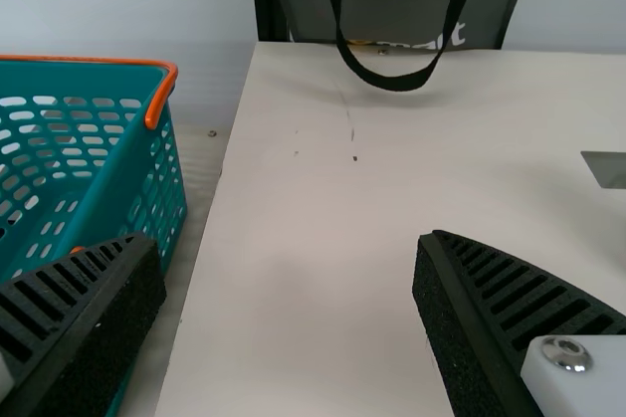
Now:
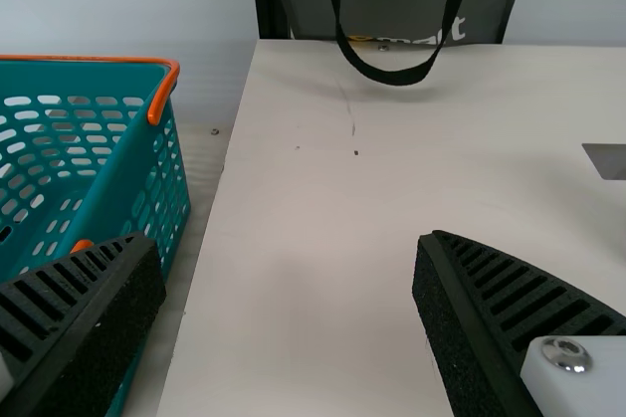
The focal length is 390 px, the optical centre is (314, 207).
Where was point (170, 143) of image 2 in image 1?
[167, 146]
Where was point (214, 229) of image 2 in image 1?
[211, 234]
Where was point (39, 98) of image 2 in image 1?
[34, 98]
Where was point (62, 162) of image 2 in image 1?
[57, 163]
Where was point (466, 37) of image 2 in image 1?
[465, 42]
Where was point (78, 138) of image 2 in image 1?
[73, 139]
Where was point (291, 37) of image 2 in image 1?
[290, 40]
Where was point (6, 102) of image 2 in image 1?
[1, 102]
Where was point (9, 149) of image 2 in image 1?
[3, 150]
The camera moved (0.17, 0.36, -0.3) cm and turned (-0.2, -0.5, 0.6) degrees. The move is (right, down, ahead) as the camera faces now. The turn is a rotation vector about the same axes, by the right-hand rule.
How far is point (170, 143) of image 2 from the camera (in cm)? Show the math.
Match in image 1: (167, 146)
Lens distortion: small
Without the rotation = (167, 146) rotated by (0.2, 0.5, -0.6) degrees = (170, 146)
Parallax in y = 146 - 143 = 3 px, too small to triangulate
Estimated depth ~ 41.2 cm
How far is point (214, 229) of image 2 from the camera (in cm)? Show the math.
Match in image 1: (211, 234)
Lens distortion: small
Without the rotation = (211, 234) rotated by (0.2, 0.5, -0.6) degrees = (215, 234)
Parallax in y = 234 - 229 = 5 px, too small to triangulate
Estimated depth ~ 32.7 cm
